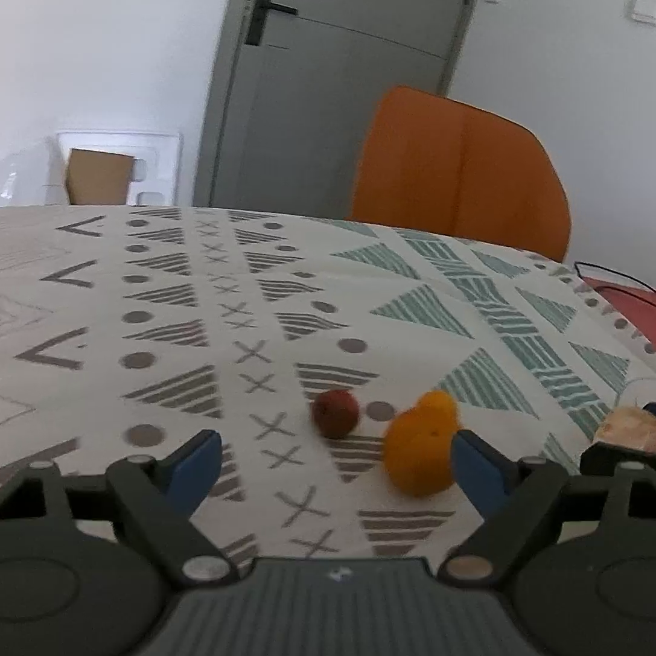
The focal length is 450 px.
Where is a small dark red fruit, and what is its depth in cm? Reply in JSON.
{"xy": [335, 411], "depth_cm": 21.5}
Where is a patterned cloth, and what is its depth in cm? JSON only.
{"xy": [76, 337], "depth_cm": 22.7}
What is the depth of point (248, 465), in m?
0.195
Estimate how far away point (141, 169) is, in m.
1.401
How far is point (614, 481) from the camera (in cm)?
8.3
